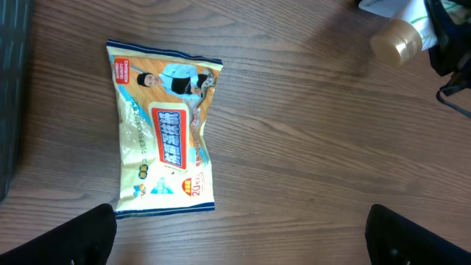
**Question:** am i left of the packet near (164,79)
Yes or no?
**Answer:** No.

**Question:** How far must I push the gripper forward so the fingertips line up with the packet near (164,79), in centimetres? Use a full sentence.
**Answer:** Moving straight along its axis, the tool tip reaches the level of the packet near (164,79) after 20.7 cm.

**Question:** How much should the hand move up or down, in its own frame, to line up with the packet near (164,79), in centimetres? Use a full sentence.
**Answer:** Viewed through the wrist-mounted camera, the packet near (164,79) is displaced vertically from the gripper's boresight by 0.5 cm up.

